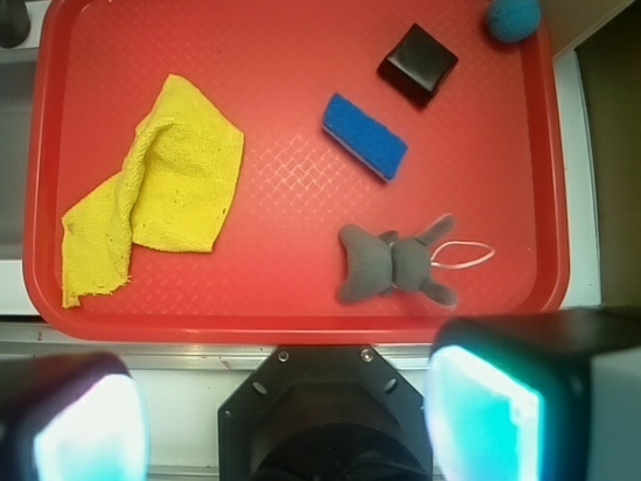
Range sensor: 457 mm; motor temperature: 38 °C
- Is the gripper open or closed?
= The gripper is open, with its two fingers wide apart.
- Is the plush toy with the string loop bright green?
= No, it's grey.
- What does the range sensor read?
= The range sensor reads 457 mm.
- Give me the depth of the black box at (417, 65). I need it in m.
= 0.292
- Distance of the grey plush toy at (394, 263) from the lens in m?
= 0.270
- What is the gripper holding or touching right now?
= The gripper isn't holding anything.
